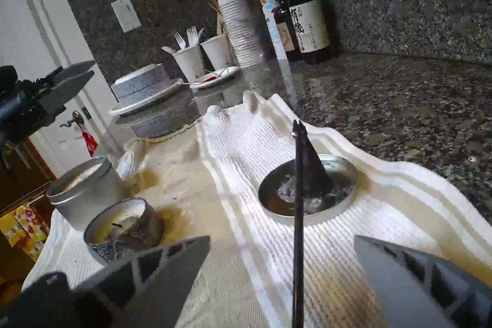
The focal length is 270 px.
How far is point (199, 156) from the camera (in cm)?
34.8
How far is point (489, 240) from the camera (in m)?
0.133
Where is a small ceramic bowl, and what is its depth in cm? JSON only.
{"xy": [109, 242], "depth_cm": 18.7}
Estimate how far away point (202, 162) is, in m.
0.303
